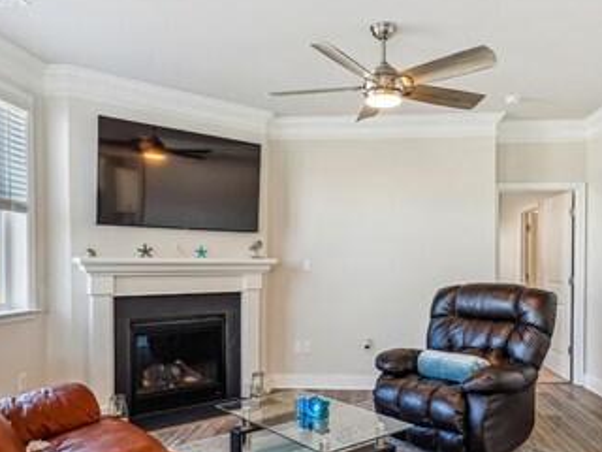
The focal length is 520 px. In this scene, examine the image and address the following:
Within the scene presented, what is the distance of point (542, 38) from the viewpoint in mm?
3194

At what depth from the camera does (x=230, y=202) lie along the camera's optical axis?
4636 mm

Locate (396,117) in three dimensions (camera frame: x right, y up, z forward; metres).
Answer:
(0.89, 0.97, 4.81)

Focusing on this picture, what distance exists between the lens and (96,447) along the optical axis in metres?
2.20

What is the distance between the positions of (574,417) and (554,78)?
8.55 ft

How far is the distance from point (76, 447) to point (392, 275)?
320cm

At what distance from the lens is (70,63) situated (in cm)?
390

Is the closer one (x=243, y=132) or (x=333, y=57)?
(x=333, y=57)

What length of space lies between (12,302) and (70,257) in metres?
0.48

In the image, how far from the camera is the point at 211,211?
14.9 ft

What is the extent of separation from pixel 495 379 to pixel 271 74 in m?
2.59

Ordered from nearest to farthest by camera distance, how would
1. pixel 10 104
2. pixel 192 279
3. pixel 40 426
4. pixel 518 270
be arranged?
pixel 40 426 → pixel 10 104 → pixel 192 279 → pixel 518 270

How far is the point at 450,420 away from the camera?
291 centimetres

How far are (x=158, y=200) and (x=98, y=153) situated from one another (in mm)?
547

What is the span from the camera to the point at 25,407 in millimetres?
2440

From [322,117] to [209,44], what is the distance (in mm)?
1646

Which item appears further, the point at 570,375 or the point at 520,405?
the point at 570,375

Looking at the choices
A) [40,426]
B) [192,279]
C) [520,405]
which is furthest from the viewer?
[192,279]

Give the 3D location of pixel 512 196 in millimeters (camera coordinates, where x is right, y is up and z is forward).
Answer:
(2810, 368, 6740)

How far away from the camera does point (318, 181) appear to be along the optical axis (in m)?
4.97

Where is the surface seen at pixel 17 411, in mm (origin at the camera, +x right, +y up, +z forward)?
(-1266, -845, 2408)

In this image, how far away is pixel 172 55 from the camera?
368cm

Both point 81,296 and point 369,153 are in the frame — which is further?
point 369,153
